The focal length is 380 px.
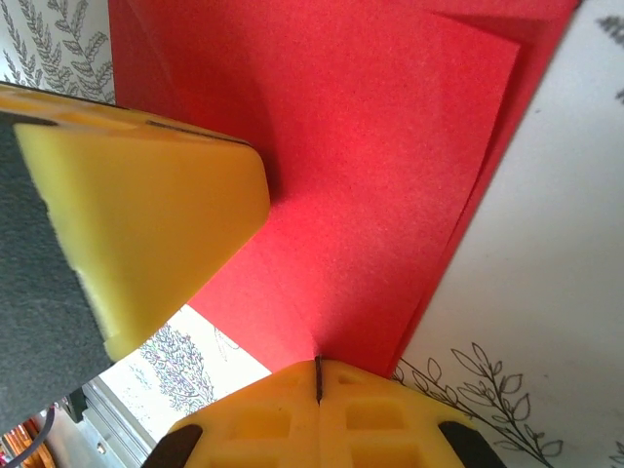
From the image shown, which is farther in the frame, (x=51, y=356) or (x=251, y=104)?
(x=251, y=104)

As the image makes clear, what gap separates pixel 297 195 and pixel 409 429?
0.05 m

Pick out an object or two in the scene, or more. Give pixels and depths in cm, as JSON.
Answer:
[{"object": "sheet", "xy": [380, 146], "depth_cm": 6.1}]

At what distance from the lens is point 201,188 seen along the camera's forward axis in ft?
0.21

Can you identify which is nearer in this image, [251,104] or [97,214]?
[97,214]

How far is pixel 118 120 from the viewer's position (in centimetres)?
6.5

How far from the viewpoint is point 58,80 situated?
12.3 cm

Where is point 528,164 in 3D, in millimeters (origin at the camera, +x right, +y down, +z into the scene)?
(28, -9, 50)

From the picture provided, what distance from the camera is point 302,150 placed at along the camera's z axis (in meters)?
0.07

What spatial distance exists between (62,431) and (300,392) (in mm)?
461

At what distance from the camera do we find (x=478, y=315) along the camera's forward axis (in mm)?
63

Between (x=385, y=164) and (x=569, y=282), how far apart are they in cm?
3.1

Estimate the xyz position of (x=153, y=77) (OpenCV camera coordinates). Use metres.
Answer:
(-0.039, -0.038, 0.091)

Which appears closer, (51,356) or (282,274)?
(51,356)

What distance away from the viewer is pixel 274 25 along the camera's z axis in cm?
6.5

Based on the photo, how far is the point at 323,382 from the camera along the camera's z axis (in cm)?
7.7

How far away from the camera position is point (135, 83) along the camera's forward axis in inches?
3.79

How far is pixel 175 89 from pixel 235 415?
7.1 cm
